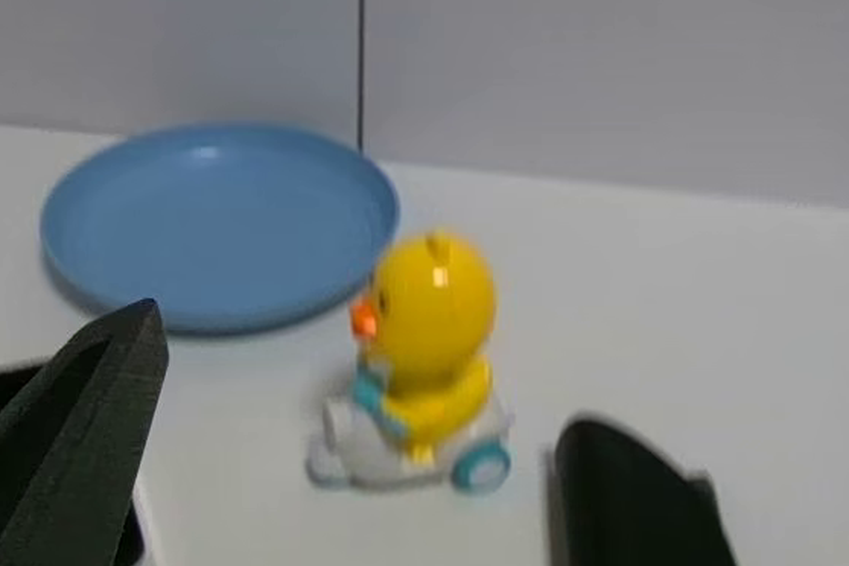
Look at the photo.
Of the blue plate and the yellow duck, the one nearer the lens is the yellow duck.
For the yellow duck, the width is 48 mm.
